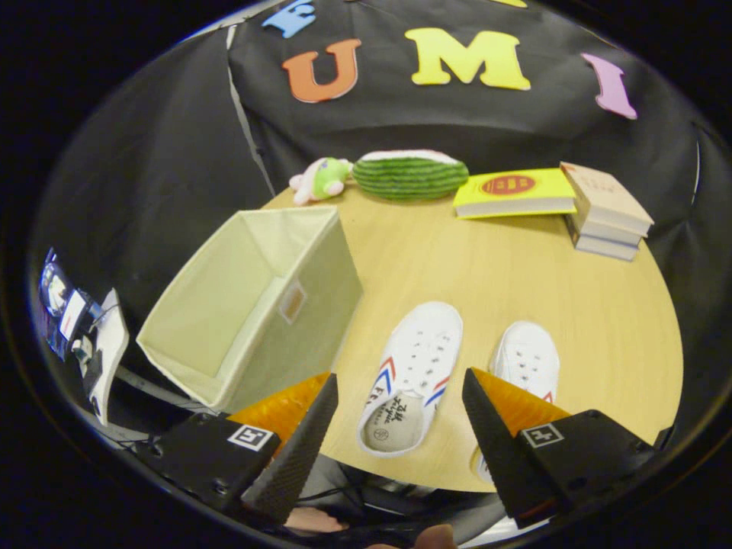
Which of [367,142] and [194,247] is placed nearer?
[367,142]

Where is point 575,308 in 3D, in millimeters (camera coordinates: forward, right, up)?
(282, 330, -63)

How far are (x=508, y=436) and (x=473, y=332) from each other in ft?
0.858

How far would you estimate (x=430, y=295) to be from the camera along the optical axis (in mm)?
370

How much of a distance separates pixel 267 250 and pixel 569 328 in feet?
1.692

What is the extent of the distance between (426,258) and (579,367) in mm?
338

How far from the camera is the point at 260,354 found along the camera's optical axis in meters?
0.196

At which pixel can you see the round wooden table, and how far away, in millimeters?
(590, 306), 274 millimeters

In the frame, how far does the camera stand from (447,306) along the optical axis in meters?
0.305

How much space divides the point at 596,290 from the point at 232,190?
50.09 inches

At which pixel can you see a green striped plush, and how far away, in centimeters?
[409, 178], 51.2 centimeters

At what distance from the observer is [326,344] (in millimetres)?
306

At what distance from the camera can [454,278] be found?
387mm

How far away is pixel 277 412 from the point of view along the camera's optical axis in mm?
93

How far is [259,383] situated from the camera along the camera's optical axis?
0.193 metres

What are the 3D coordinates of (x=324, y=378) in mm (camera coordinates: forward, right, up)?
(135, -27, -71)

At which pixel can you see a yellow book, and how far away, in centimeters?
(515, 194), 41.5 centimeters

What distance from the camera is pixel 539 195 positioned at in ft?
1.215

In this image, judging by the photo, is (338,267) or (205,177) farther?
(205,177)

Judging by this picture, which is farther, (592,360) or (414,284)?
(414,284)
